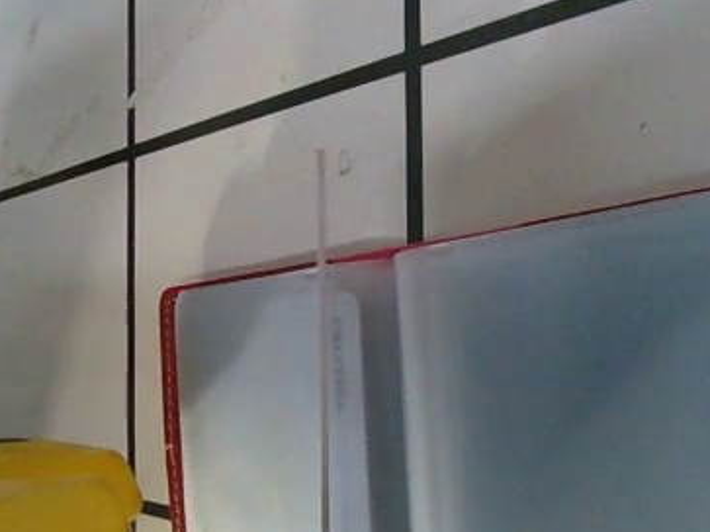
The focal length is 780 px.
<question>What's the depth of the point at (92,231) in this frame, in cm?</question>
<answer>23.2 cm</answer>
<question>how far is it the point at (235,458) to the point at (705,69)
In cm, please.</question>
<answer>11.8 cm</answer>
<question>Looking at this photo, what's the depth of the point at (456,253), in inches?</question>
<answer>5.1 in</answer>
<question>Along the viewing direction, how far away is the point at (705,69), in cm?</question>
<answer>11.9 cm</answer>
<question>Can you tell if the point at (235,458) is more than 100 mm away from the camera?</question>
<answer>Yep</answer>
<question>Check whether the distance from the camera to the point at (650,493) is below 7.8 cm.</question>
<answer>Nope</answer>
